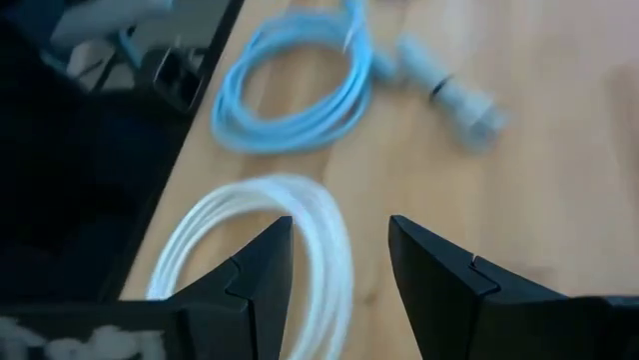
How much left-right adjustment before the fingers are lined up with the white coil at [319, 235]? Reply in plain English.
Estimate: 1.0 cm left.
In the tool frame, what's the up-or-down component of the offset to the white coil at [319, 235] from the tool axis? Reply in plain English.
Looks like 4.8 cm down.
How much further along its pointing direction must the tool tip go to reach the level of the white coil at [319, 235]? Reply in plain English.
About 8.1 cm along the axis.
